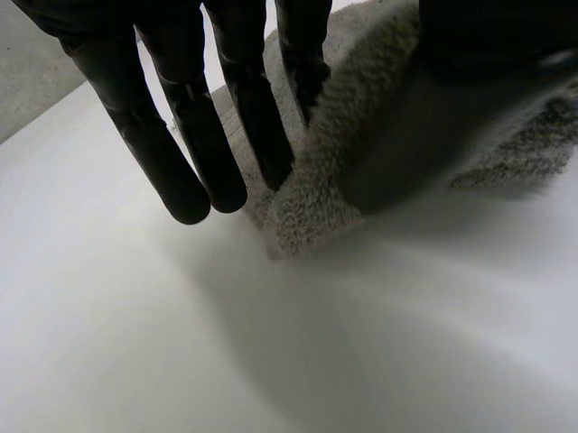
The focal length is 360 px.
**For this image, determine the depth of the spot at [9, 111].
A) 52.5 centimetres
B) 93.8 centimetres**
A)

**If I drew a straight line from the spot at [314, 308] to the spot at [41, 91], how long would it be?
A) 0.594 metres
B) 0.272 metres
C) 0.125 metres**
A)

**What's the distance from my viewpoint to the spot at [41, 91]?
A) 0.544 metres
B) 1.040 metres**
A)

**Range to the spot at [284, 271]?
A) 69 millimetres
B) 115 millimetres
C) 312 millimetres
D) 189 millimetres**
D)

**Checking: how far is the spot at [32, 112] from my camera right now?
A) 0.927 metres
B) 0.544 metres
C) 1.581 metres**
B)

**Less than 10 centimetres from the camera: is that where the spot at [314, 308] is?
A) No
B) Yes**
A)

